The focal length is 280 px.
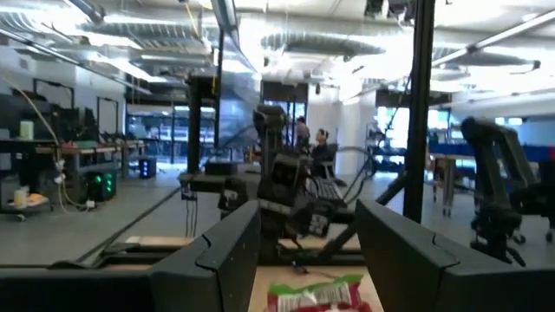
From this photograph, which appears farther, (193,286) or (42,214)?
(42,214)

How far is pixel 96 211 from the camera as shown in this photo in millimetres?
3708

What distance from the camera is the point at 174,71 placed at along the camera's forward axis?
5513 millimetres

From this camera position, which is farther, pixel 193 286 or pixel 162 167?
pixel 162 167

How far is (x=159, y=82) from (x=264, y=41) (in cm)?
246.8

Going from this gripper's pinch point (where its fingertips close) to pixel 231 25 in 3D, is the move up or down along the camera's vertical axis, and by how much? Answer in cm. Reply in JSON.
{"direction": "up", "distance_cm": 166.3}

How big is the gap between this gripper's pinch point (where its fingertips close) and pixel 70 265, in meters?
0.631

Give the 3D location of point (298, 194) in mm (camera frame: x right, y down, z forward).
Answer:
(32, 61, 481)

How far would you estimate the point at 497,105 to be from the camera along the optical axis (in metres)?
4.982

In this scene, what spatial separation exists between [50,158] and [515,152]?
15.622 feet

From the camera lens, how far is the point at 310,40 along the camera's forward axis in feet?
13.688

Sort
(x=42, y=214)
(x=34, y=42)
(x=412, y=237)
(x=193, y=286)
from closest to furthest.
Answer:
(x=193, y=286)
(x=412, y=237)
(x=42, y=214)
(x=34, y=42)

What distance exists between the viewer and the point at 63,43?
472.8 cm

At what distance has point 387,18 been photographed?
3975 mm

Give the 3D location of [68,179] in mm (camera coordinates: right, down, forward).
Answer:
(-2959, 294, 3884)

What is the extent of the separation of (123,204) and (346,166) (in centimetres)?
406.9

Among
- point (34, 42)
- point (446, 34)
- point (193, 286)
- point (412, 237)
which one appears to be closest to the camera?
point (193, 286)

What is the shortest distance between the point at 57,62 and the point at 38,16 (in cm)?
101.8

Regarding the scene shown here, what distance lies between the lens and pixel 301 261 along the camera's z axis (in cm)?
66.8

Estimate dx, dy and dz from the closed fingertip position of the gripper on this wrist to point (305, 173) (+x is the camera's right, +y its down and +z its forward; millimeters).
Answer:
(34, 7, 374)

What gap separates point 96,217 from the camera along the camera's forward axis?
11.409ft

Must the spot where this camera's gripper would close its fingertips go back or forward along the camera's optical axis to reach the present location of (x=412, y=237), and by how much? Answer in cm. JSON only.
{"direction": "back", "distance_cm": 3.8}

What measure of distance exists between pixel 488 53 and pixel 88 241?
235.51 inches

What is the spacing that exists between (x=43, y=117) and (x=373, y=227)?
4.745 metres

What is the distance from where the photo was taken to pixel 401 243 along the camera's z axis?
7.3cm

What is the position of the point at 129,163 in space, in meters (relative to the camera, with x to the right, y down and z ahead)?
(-2.847, 0.087, 5.297)

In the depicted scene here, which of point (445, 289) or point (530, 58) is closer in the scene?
point (445, 289)
